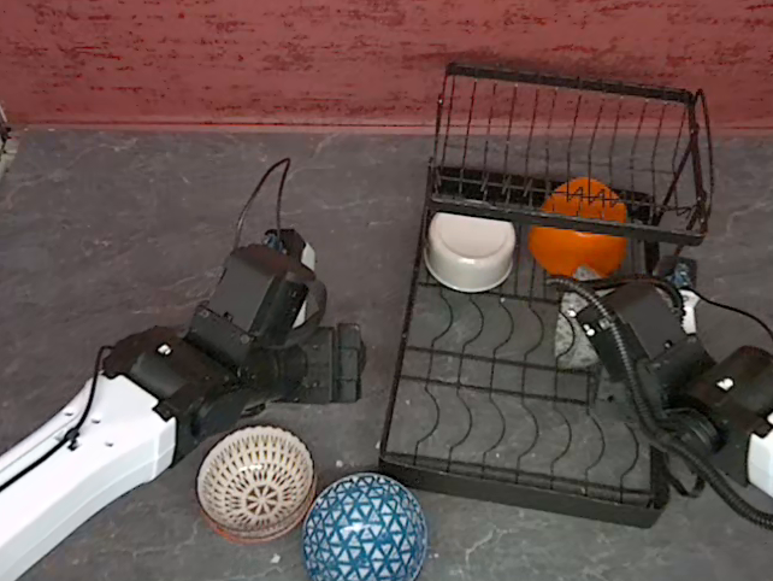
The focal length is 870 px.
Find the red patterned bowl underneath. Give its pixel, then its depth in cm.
(235, 533), 81.8 cm
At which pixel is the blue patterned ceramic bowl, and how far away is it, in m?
(365, 538), 0.843 m
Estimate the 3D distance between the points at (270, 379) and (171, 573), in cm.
31.3
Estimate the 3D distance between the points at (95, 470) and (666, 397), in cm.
38.7
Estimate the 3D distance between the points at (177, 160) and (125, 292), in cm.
22.0
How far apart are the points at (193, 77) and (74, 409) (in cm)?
74.0
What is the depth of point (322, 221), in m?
1.139
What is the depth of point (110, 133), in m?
1.239
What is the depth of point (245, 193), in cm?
118.2
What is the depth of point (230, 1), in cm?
109.8
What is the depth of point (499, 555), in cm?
86.7
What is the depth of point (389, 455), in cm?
91.1
